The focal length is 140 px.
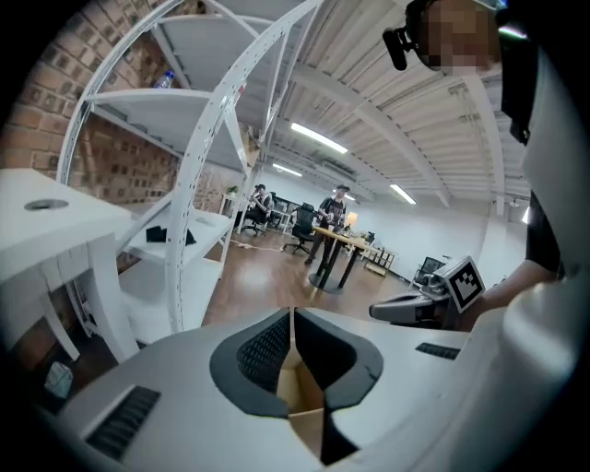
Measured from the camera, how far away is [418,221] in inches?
142.69

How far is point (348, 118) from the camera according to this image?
2.117m

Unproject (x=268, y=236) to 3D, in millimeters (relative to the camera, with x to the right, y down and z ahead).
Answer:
(-723, 59, 3718)

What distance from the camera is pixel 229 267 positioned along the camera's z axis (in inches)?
58.61

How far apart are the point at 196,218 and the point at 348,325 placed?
88.2 cm

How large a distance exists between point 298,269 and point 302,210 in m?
1.548

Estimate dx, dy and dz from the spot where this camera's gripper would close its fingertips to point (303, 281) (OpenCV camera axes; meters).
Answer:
(0.105, 0.593, 1.725)

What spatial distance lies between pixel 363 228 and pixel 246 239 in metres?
4.576

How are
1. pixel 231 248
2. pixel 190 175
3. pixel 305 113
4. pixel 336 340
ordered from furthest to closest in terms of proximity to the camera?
pixel 305 113 > pixel 231 248 > pixel 190 175 > pixel 336 340

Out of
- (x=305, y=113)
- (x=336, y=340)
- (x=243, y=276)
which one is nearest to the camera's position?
(x=336, y=340)

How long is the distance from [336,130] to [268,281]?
3.296 meters

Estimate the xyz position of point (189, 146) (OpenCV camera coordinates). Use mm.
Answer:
(-201, -167, 199)

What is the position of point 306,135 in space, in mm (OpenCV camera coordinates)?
(273, -2426, 3007)

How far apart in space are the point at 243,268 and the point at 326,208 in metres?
1.581

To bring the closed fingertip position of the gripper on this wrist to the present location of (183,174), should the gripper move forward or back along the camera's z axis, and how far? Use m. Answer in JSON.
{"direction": "forward", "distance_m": 0.098}

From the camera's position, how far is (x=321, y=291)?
5.572 feet

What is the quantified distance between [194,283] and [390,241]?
17.831 ft

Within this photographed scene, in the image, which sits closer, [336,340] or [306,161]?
[336,340]

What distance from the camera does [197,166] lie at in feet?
0.753

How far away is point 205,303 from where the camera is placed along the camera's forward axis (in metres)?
0.664

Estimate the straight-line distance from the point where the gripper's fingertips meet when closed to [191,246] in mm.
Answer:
454

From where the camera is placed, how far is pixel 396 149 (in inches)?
92.67

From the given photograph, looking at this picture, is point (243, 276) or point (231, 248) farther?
point (231, 248)

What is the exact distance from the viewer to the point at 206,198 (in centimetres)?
182.6

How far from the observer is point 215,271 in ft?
3.326

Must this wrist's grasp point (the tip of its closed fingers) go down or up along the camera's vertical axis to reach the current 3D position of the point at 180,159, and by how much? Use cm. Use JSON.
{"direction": "up", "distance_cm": 68.9}

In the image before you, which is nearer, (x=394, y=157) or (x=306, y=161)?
(x=394, y=157)
